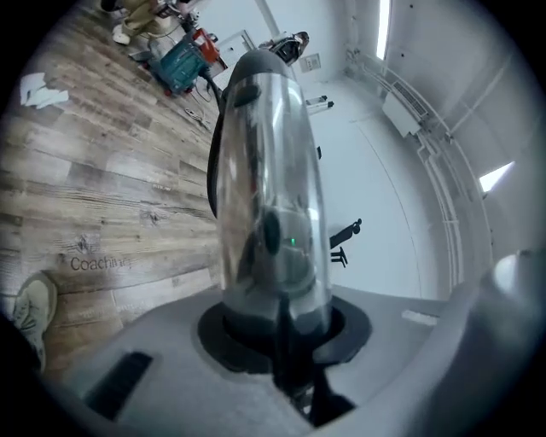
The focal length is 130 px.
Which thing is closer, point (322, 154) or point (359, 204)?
point (359, 204)

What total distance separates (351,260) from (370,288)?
0.666 metres

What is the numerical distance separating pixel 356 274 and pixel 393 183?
1830mm

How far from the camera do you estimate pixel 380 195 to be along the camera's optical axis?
1.978 m

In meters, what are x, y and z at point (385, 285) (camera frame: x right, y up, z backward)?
(1.986, -1.232, -1.777)

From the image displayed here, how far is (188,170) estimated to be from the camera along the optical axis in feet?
2.056

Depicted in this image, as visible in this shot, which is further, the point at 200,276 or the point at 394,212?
the point at 394,212

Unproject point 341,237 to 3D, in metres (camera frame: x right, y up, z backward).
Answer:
(0.963, -0.290, -1.770)

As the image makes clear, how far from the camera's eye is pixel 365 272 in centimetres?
193.7

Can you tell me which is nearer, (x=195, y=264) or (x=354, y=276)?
(x=195, y=264)

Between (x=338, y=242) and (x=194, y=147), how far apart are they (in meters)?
2.026

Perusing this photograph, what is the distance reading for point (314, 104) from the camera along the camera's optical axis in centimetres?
233.3

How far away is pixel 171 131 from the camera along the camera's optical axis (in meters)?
0.547

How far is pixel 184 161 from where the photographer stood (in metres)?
0.613

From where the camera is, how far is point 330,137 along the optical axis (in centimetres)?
234.4

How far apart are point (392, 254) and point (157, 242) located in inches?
116.66

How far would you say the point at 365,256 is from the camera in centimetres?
197.1

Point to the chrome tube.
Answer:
(269,171)
